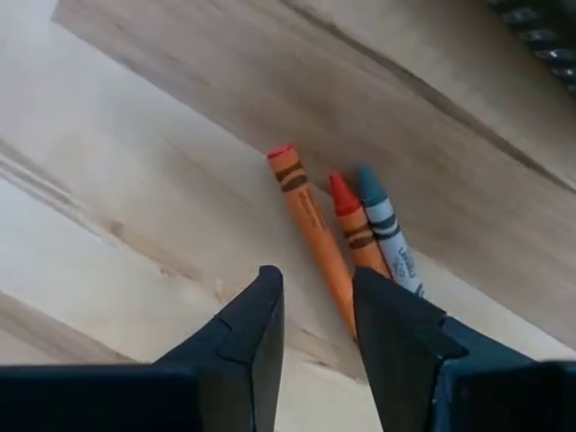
the blue crayon at pixel [379, 210] left/right of gripper: Right
delta to the orange-red crayon at pixel [283, 157] (gripper frame): 12 millimetres to the left, 31 millimetres up, 18 millimetres forward
Up/down to aim the jaws at the blue crayon at pixel [379, 210] (camera frame): Up
fingertip advance needed to reach the blue crayon at pixel [379, 210]: 17 millimetres
